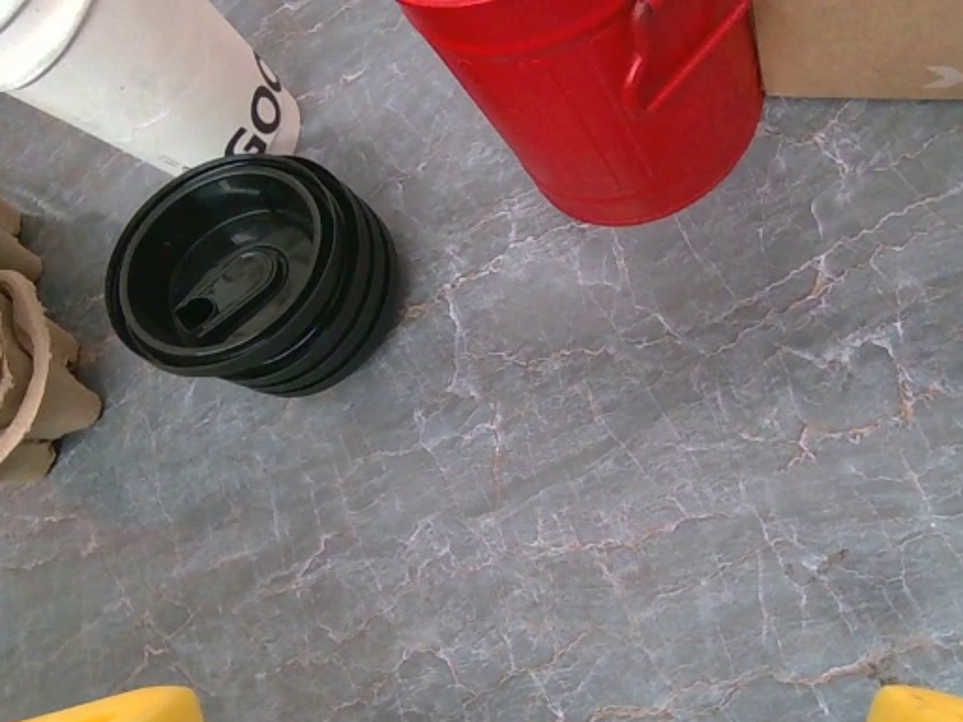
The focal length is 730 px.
Input: Report the horizontal and vertical correction that brings the gripper in line with the red bucket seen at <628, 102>. In centimetres, please. Round it. Answer in JSON. Positive means left and up.
Output: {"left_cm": -3, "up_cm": 7}
Input: tcp to the red bucket along the approach axis, how far
In centimetres, please. Round it. Answer in JSON.
Output: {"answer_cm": 15}
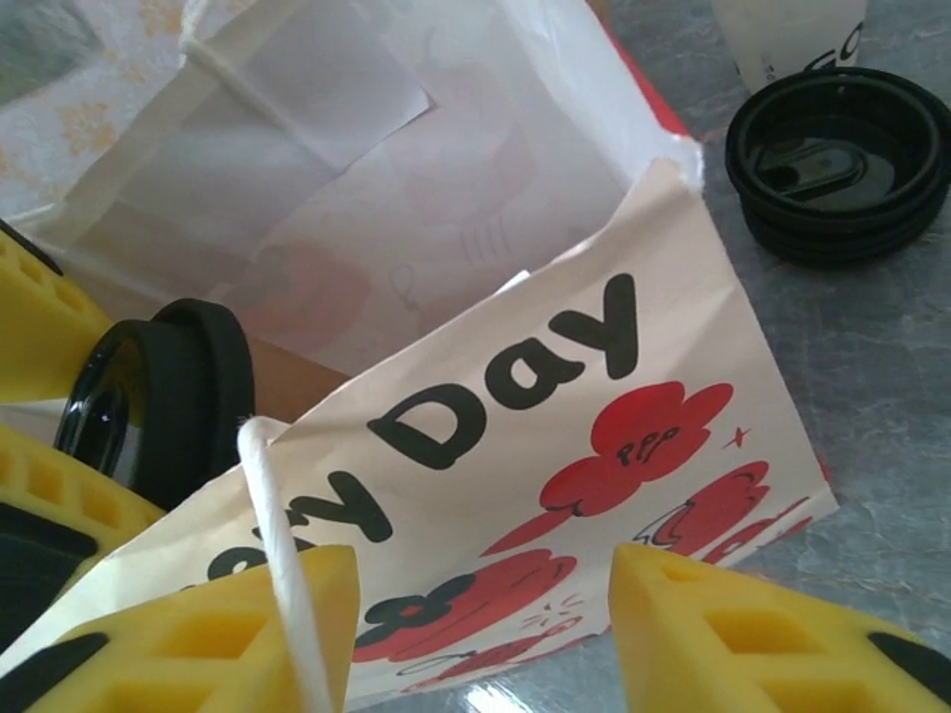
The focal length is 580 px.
Input: Report the horizontal and vertical correction that brings the gripper in line with the black lid seen at <837, 152>. In centimetres, please. Round it. Answer in JSON. Use signs: + is left and up.
Output: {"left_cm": -17, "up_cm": 4}
Input: tcp to the black lid seen at <837, 152> along the approach axis, how far
In centimetres, please. Round it. Answer in JSON.
Output: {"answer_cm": 22}
